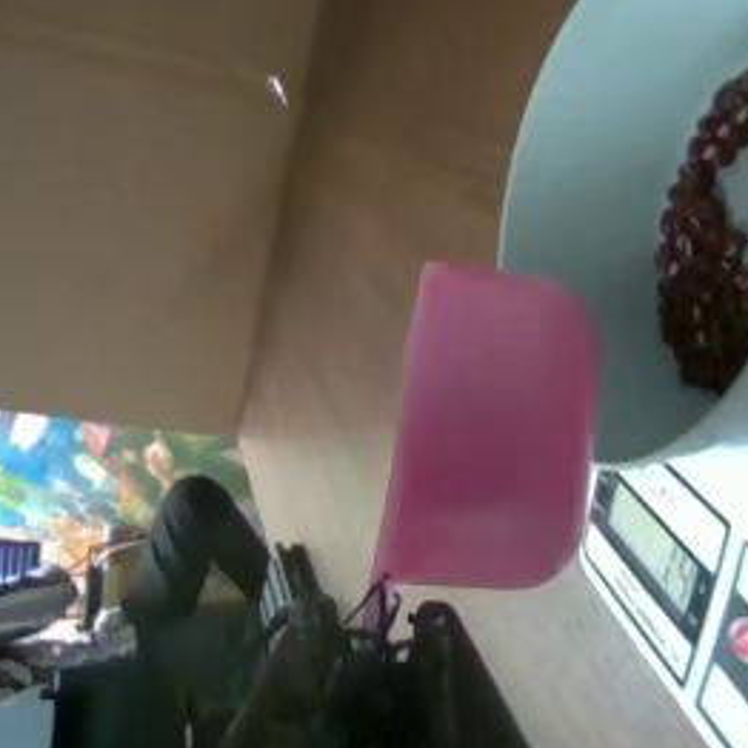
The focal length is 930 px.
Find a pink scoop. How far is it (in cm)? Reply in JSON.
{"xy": [501, 366], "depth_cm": 10.8}
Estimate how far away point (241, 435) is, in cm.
104.9
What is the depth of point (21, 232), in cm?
96.8
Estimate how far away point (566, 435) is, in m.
0.108
